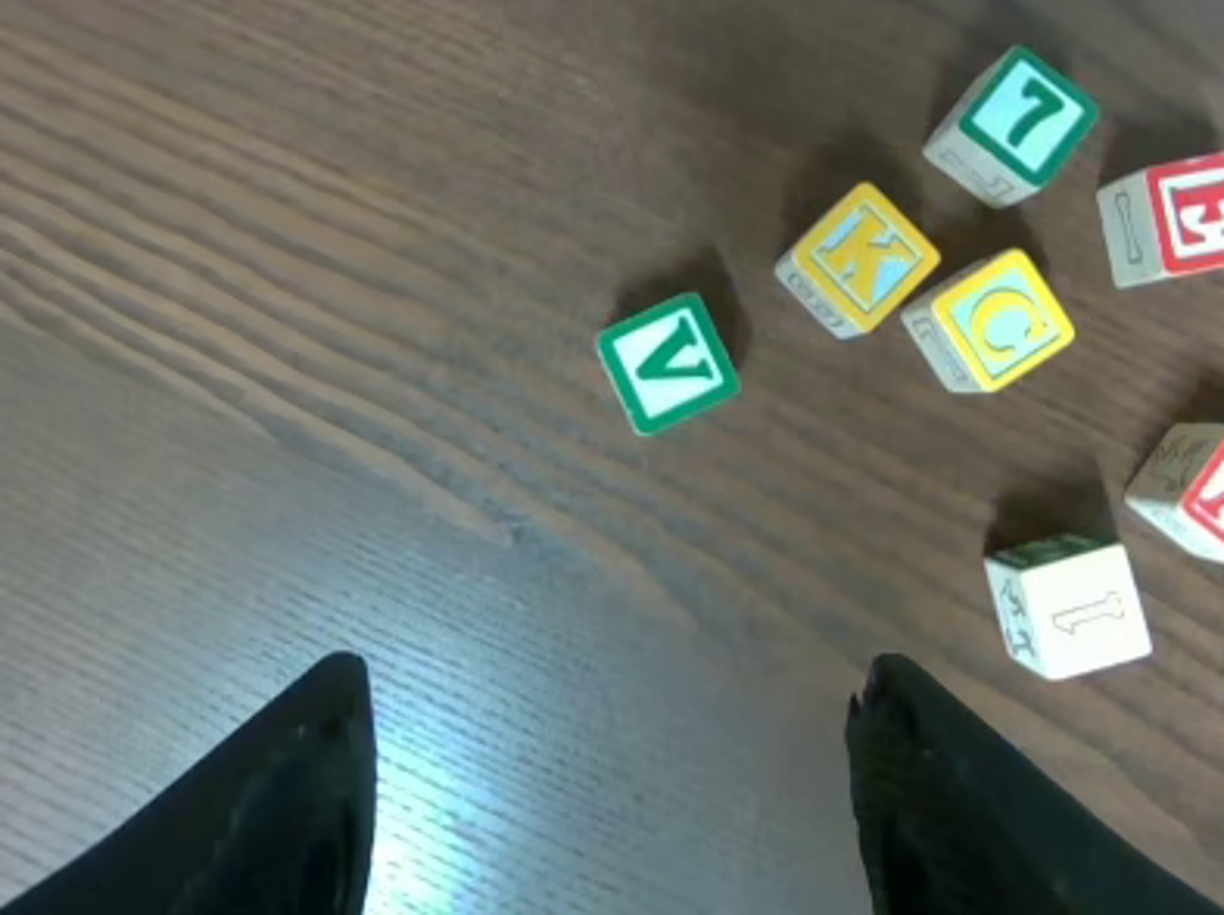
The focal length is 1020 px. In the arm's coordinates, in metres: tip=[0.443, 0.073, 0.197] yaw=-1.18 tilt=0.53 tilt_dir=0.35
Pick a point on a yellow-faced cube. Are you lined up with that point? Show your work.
Yellow-faced cube: pixel (858, 262)
Spot straight below the gripper: (583, 525)
Gap right in the picture ≈ 0.072 m
Gap up in the picture ≈ 0.073 m
Picture right, in the arm's axes = (cos(yaw), sin(yaw)) = (cos(-1.18), sin(-1.18)) = (0.381, -0.925)
Picture up, in the arm's axes = (-sin(yaw), cos(yaw)) = (0.925, 0.381)
Move = gap right * picture right + gap up * picture up = 0.072 * (0.381, -0.925) + 0.073 * (0.925, 0.381) = (0.095, -0.039) m
Target = tip + move = (0.443, 0.073) + (0.095, -0.039) = (0.538, 0.034) m
Distance to move = sqrt(0.095^2 + (-0.039)^2) = 0.103 m
Lined up (within 0.02 m)? 0.103 >= 0.02, so no
